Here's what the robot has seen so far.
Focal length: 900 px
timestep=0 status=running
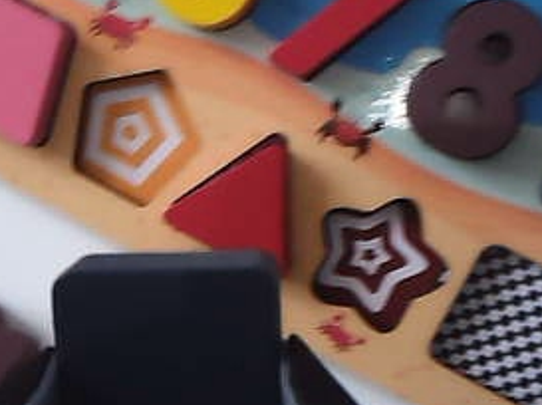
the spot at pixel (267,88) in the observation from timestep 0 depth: 24 cm
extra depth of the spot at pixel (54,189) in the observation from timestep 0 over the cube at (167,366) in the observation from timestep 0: 13 cm
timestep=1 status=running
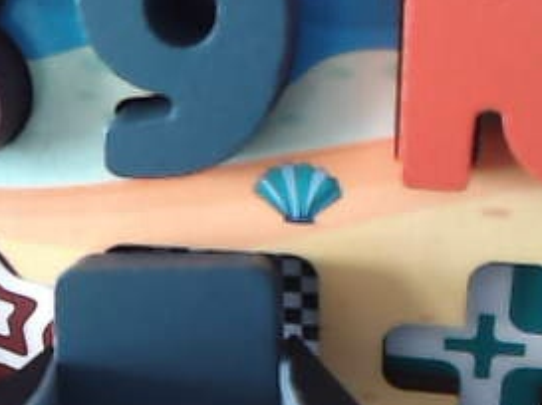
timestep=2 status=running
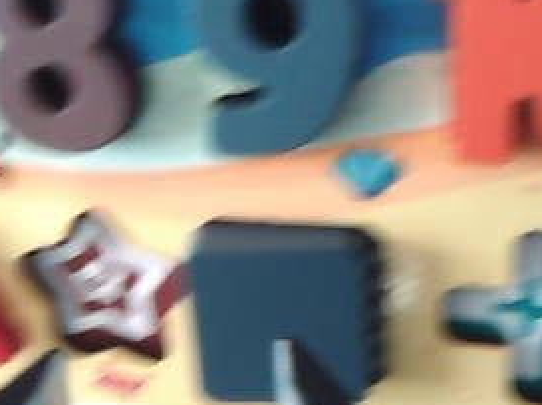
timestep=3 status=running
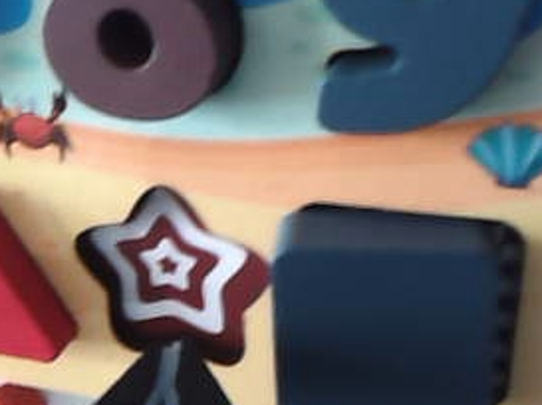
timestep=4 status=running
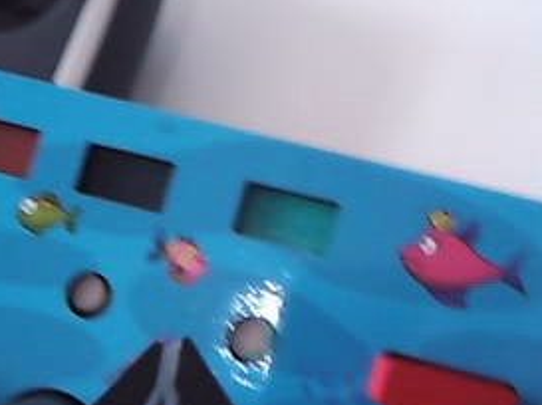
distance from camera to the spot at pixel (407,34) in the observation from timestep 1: 11 cm
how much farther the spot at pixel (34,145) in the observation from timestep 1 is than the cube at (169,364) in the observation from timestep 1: 2 cm
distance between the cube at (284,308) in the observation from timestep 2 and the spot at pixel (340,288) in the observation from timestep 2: 1 cm
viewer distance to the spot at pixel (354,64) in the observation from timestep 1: 12 cm
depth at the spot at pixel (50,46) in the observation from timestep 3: 13 cm
